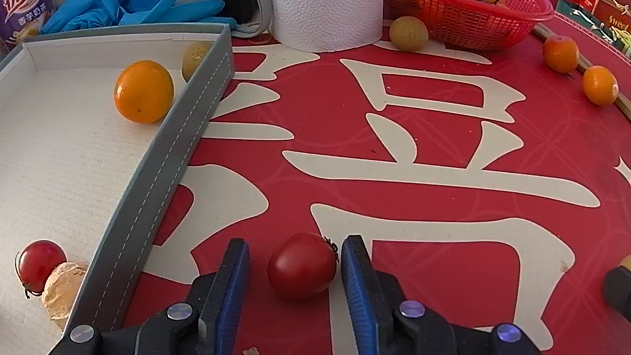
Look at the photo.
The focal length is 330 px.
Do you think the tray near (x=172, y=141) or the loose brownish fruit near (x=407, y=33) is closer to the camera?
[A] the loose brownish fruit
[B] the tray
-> B
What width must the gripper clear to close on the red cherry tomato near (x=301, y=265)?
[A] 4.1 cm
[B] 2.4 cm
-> B
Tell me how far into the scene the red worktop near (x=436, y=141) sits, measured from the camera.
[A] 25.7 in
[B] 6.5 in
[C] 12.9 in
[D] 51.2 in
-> B
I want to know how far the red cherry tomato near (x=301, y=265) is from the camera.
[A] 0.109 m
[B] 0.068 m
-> A
